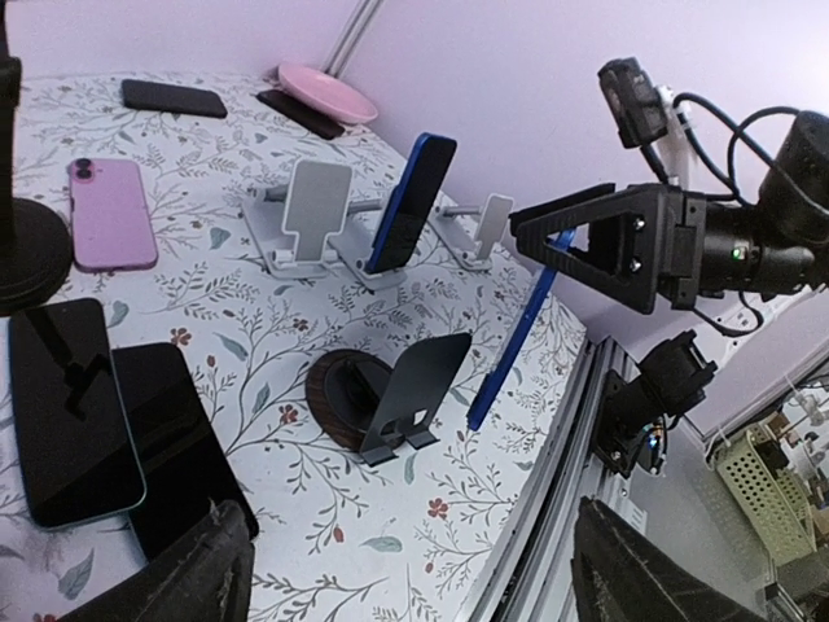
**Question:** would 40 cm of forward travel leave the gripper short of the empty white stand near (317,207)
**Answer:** no

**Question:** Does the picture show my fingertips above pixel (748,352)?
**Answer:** no

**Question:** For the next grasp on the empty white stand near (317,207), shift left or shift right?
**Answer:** left

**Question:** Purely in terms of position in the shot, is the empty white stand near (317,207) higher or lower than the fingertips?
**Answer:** higher

